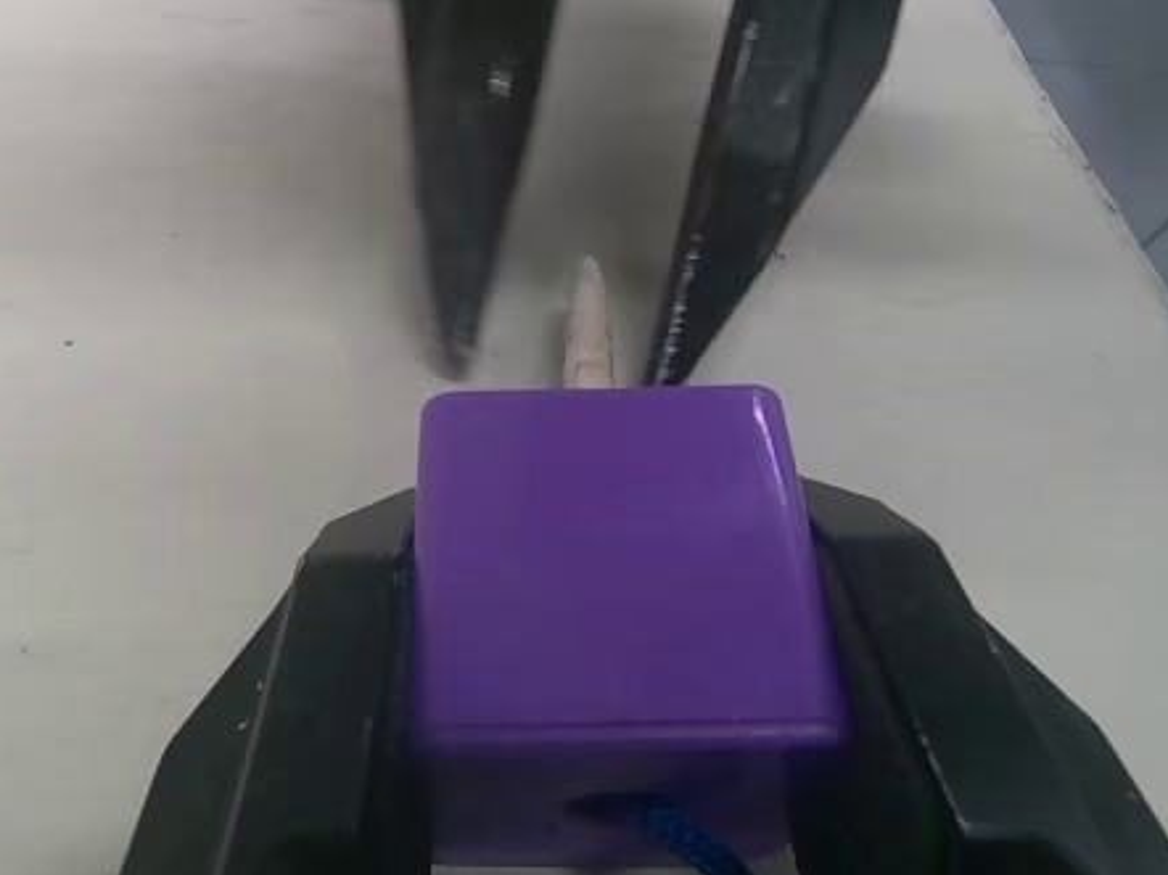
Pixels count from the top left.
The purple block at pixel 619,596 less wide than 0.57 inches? no
